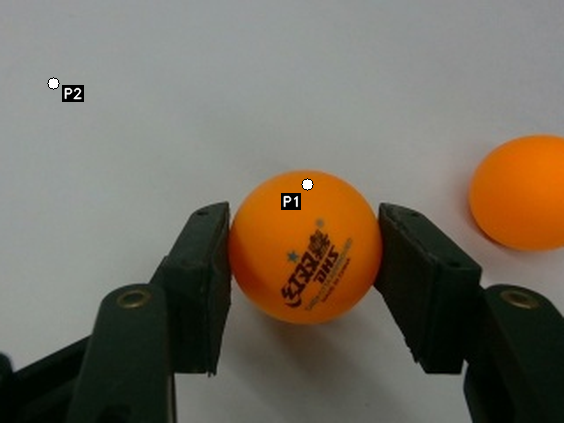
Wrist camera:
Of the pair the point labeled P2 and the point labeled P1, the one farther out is the point labeled P2.
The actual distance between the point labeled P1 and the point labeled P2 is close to 135 millimeters.
